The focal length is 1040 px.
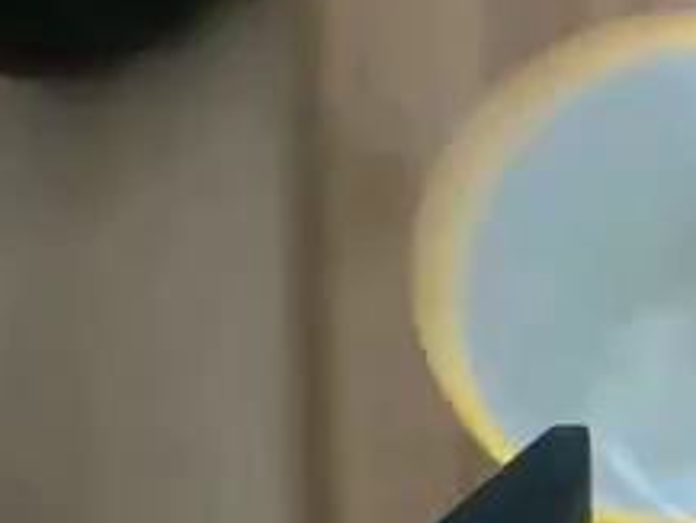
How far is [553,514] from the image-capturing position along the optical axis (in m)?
0.08

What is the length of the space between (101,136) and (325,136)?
0.06 metres

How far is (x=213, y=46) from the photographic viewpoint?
272mm

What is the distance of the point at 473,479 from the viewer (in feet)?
0.84

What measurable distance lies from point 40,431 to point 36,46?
83mm

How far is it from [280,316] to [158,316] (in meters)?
0.03

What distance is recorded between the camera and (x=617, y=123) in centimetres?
17.1

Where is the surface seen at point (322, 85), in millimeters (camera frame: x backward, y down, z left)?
(-312, -51, 6)

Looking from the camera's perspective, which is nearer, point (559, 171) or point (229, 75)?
point (559, 171)

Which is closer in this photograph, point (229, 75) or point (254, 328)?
point (254, 328)

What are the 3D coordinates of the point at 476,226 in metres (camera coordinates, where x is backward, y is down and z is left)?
(-0.164, -0.006, -0.020)

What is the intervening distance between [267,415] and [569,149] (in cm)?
9.6

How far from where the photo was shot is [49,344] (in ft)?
0.84

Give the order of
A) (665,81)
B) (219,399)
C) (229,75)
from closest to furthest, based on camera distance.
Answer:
1. (665,81)
2. (219,399)
3. (229,75)

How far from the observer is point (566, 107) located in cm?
16.7

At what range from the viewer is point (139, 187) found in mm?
264

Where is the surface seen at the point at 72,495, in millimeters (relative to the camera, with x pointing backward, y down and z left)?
(-240, 50, 56)

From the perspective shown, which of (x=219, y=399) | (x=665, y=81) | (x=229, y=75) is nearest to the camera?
(x=665, y=81)

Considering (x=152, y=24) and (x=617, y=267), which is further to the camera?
(x=152, y=24)

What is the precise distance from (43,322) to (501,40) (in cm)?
14.1

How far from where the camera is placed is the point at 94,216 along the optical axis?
26.5 cm

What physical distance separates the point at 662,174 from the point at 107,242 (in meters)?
0.14

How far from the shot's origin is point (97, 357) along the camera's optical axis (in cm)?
25.0
